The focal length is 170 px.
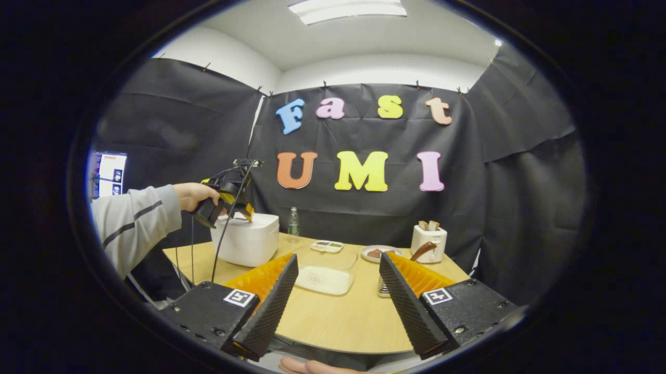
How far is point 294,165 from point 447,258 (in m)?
1.174

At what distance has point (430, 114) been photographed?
100.5 cm

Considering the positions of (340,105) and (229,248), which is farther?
(340,105)

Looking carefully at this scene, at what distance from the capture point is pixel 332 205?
1119 millimetres

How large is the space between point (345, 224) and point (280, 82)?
7.807 feet

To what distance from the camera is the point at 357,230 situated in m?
1.059

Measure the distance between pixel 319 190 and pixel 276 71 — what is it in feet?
7.574

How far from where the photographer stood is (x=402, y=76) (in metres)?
1.272

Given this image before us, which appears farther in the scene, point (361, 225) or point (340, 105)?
point (340, 105)

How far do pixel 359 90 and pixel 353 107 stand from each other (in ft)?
0.717

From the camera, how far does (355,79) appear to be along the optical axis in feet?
4.935

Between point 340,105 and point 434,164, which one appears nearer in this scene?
point 434,164

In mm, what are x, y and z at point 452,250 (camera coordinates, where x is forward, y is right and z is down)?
(878, 816, 472)

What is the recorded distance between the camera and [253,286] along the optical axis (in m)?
0.084

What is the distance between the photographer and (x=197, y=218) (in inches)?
12.94

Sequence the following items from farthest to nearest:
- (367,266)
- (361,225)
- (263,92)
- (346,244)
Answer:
(263,92), (361,225), (346,244), (367,266)

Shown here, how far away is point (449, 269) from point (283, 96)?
1875 millimetres

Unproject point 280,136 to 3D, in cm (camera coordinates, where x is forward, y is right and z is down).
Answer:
(123.8, -44.5, -49.3)

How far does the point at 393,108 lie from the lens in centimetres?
109.5

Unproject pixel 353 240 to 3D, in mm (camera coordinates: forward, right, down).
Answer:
(1058, 116, 377)

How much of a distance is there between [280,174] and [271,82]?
5.965ft

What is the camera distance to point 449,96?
954 millimetres

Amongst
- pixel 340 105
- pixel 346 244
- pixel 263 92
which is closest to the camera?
pixel 346 244
